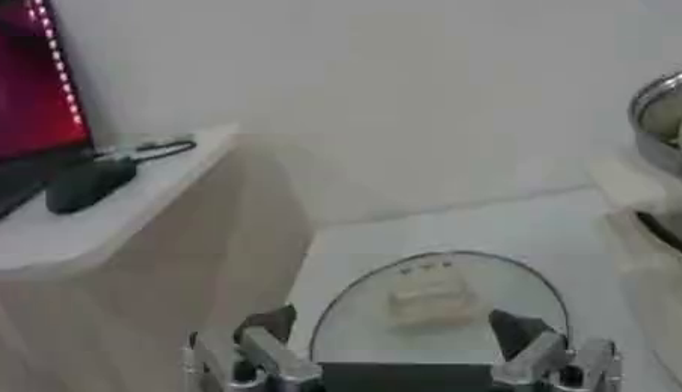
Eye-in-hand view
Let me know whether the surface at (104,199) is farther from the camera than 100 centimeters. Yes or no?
no
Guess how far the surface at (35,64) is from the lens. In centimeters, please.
80.9 centimeters
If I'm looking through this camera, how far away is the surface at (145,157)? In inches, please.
28.0 inches
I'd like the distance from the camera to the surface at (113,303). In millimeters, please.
1037 millimeters
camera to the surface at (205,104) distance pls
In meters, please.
0.810 meters
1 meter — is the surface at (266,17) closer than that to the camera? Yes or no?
yes
